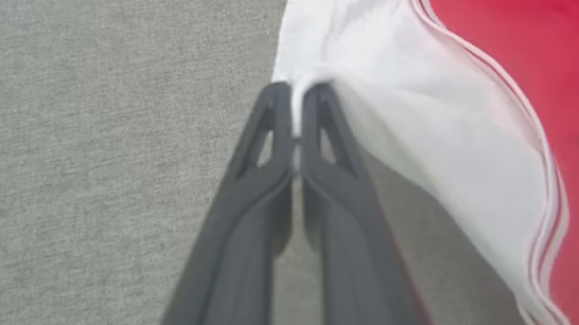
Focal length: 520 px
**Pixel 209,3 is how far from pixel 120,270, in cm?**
13.8 centimetres.

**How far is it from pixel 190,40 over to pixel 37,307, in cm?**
13.1 centimetres.

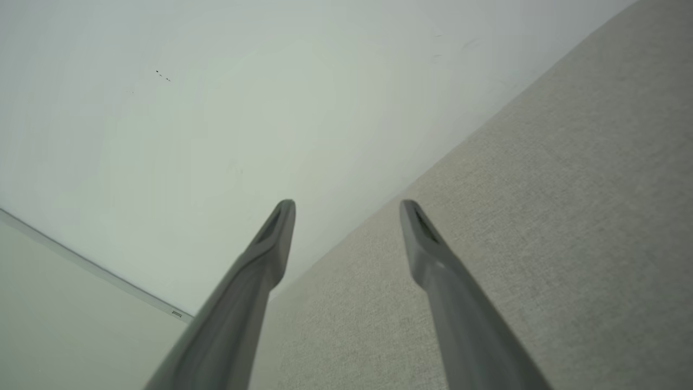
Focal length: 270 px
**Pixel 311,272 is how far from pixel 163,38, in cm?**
56.8 centimetres.

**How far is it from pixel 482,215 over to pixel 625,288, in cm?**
12.9 centimetres.

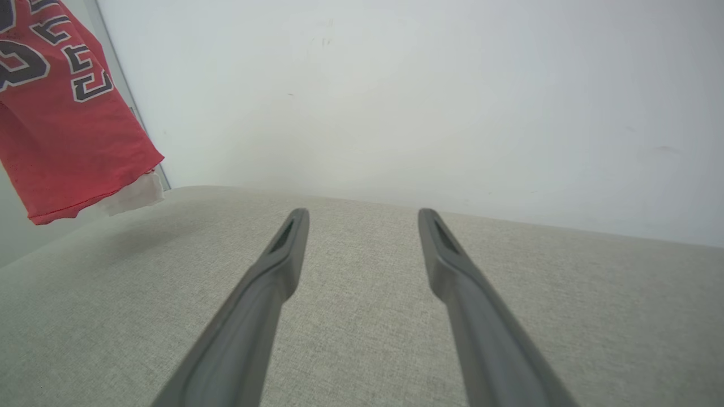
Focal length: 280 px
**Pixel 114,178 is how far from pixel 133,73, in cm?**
70.1 centimetres.

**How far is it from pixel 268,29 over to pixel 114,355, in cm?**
58.0 centimetres.

